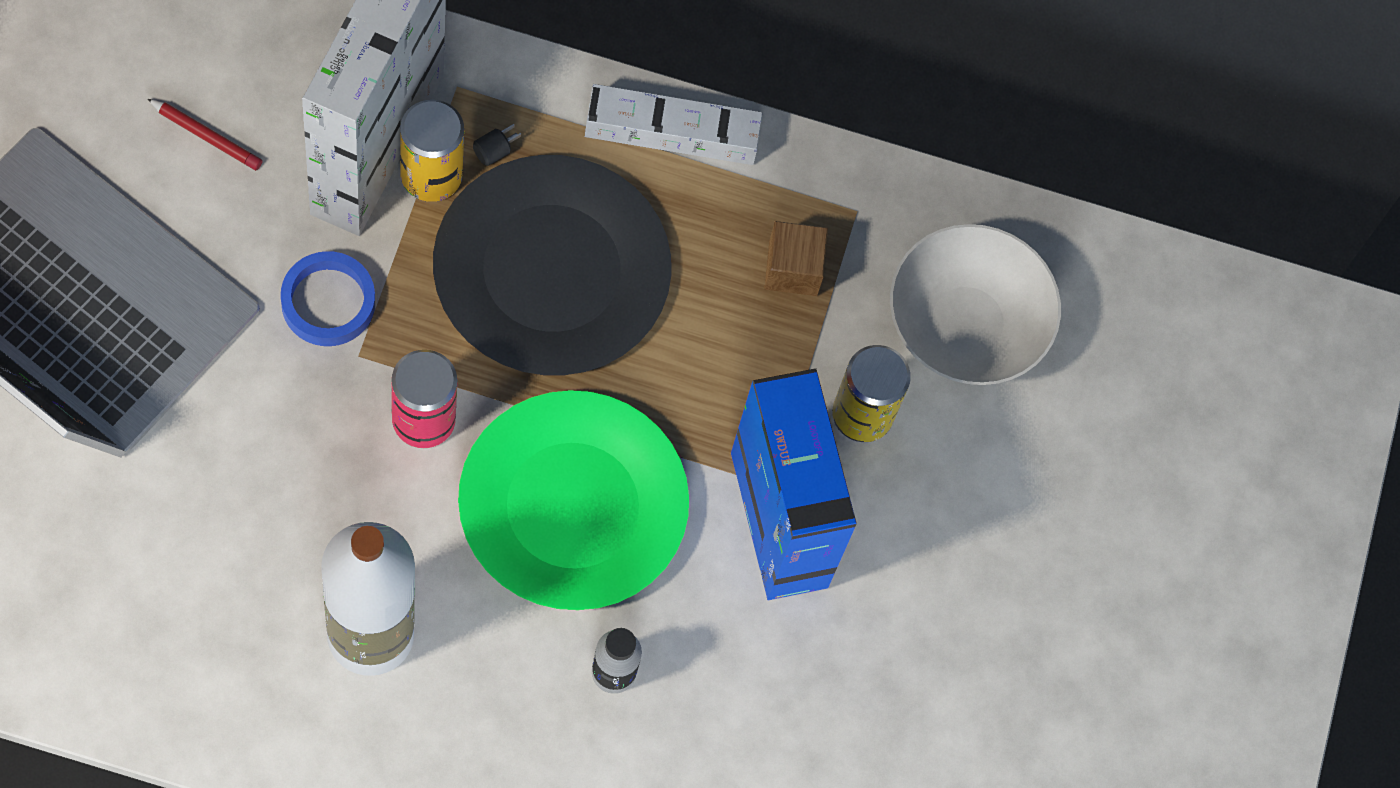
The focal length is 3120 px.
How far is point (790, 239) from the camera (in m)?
3.291
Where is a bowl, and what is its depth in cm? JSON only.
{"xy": [975, 304], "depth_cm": 334.4}
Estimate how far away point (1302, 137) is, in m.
3.704
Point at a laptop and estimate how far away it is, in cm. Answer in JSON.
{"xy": [100, 302], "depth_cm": 324.8}
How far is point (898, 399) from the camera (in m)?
3.175
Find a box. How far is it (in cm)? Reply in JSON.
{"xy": [792, 484], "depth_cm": 302.4}
